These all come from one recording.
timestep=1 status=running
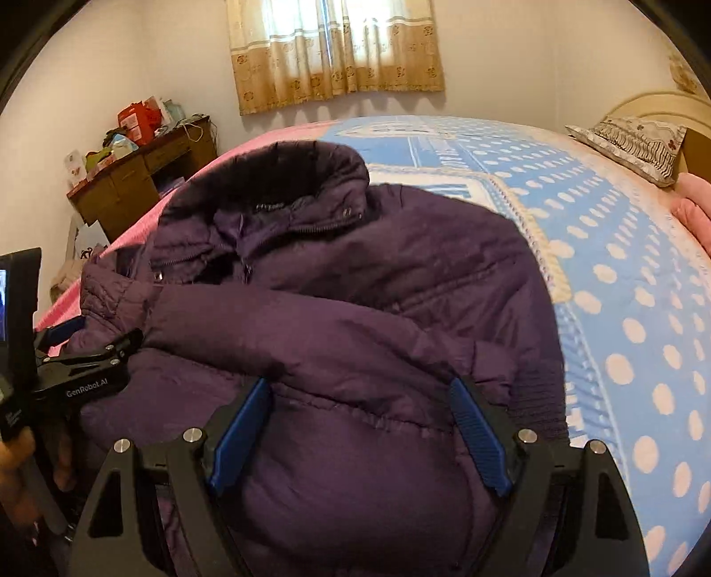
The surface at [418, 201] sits twenty-five centimetres from the camera.
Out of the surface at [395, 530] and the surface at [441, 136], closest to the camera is the surface at [395, 530].
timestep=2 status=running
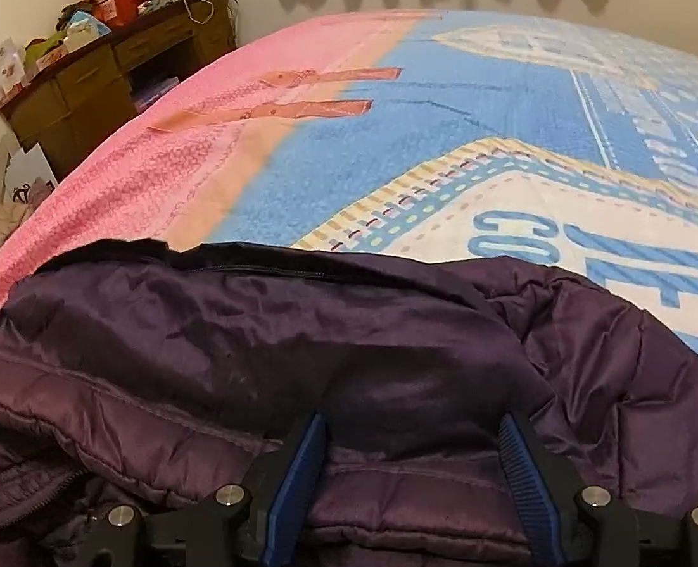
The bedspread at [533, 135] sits twenty-seven centimetres from the camera.
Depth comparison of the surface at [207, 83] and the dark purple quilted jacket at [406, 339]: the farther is the surface at [207, 83].
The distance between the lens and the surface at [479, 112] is thirty centimetres.
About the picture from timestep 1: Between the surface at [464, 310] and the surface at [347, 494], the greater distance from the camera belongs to the surface at [464, 310].
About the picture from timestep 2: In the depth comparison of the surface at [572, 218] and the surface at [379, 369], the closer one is the surface at [379, 369].
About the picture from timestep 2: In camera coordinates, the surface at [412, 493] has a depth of nine centimetres.
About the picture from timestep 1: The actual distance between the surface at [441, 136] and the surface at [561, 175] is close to thirty-three centimetres.
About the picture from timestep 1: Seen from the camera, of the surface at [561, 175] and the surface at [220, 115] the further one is the surface at [220, 115].
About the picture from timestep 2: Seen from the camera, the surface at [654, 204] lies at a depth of nineteen centimetres.
